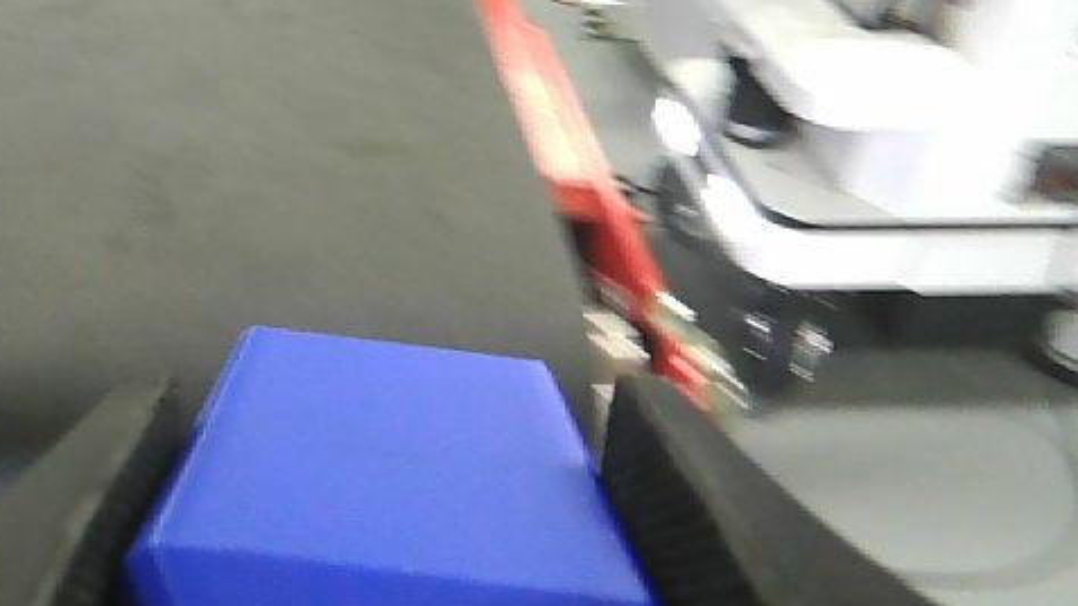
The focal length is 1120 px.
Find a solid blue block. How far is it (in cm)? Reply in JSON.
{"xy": [383, 566], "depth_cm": 8.8}
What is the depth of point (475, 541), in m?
0.095
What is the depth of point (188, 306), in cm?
51.2
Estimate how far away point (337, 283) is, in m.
0.532
